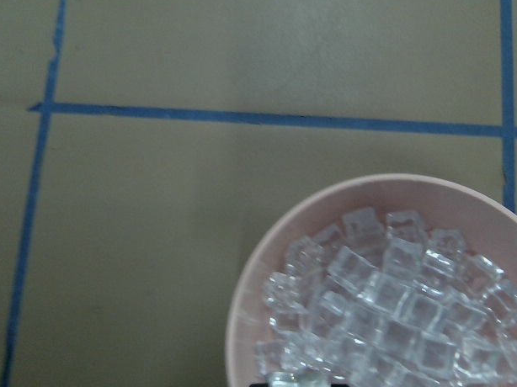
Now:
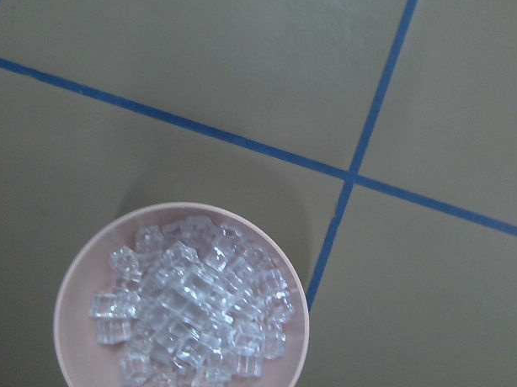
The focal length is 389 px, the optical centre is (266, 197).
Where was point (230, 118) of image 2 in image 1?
[345, 102]
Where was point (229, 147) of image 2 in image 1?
[353, 134]
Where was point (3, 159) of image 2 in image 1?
[91, 215]
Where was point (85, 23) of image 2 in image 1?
[157, 44]
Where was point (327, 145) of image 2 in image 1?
[467, 103]
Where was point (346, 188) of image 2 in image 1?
[507, 145]
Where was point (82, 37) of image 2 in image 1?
[157, 59]
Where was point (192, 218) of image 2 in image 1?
[349, 215]
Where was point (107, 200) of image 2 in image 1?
[224, 233]
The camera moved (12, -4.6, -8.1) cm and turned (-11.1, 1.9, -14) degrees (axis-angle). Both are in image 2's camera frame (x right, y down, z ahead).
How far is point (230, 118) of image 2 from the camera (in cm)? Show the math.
In image 1: (345, 102)
Lens distortion: small
Corrected for the turn = (345, 102) rotated by (11.1, -1.9, 14) degrees = (368, 41)
Shift in x = 368 - 230 = 138 px
Pixels from centre = 368 - 266 = 102 px
Depth = (focal length · move right - pixels from centre · move ahead) / shift = (389 · 12 - 102 · (-8.1)) / 138 = (4668 - (-826.2)) / 138 = 5494.2 / 138 = 39.8 cm
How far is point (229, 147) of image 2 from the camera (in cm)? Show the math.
In image 1: (353, 134)
Lens distortion: small
Corrected for the turn = (353, 134) rotated by (11.1, -1.9, 14) degrees = (366, 78)
Shift in x = 366 - 229 = 137 px
Pixels from centre = 366 - 266 = 100 px
Depth = (focal length · move right - pixels from centre · move ahead) / shift = (389 · 12 - 100 · (-8.1)) / 137 = (4668 - (-810)) / 137 = 5478 / 137 = 40.0 cm
